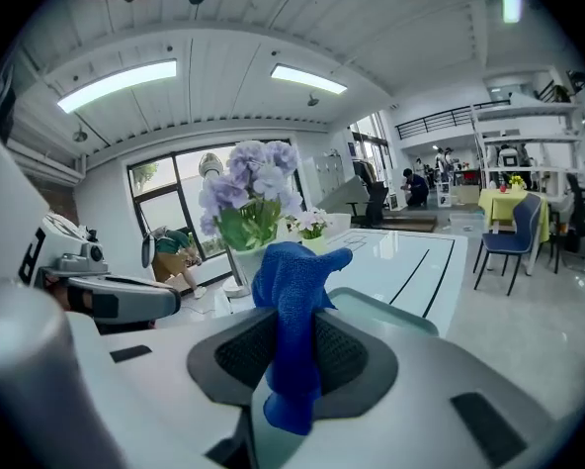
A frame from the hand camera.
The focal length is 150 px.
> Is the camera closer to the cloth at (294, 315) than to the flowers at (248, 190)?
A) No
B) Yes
B)
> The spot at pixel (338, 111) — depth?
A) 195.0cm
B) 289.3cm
B)
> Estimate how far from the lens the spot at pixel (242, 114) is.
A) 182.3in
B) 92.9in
B)
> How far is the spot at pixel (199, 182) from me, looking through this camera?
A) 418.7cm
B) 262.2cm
B)
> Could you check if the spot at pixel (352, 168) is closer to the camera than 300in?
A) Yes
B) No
A)
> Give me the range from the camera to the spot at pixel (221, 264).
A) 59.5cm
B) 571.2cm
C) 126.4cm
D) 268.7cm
D)
